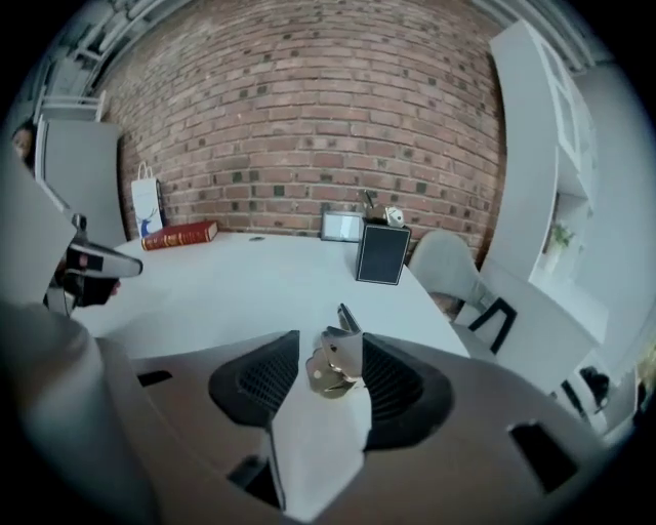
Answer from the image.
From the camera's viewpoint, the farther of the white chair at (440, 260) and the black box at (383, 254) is the white chair.
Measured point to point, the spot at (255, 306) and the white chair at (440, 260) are 66.3 cm apart.
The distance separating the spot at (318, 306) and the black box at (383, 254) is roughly 14.9 cm.
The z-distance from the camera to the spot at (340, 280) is 30.7 cm.
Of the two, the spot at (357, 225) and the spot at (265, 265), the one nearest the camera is the spot at (265, 265).
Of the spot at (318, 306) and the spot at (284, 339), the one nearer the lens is the spot at (284, 339).
